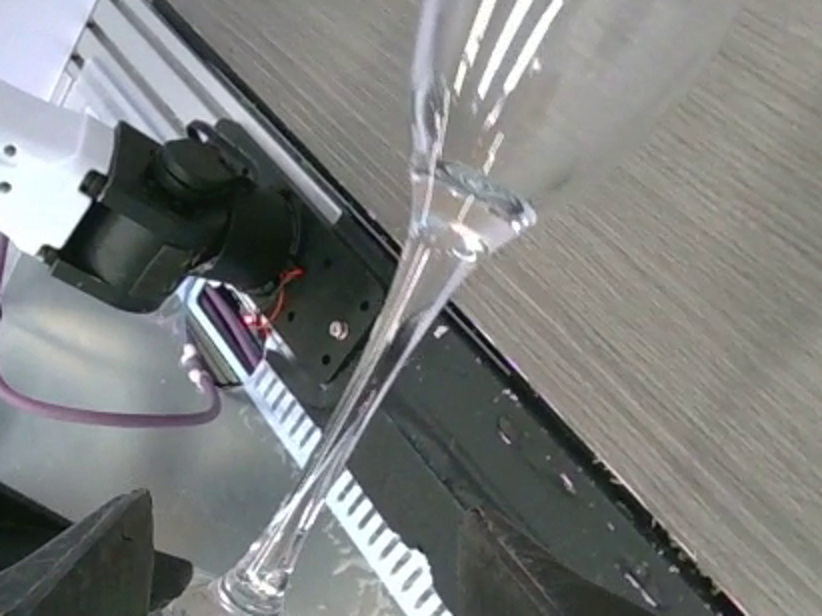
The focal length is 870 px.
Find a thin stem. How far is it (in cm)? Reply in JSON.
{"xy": [437, 267], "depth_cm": 17.3}
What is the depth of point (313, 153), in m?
0.534
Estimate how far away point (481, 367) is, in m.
0.446
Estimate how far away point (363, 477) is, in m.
0.491
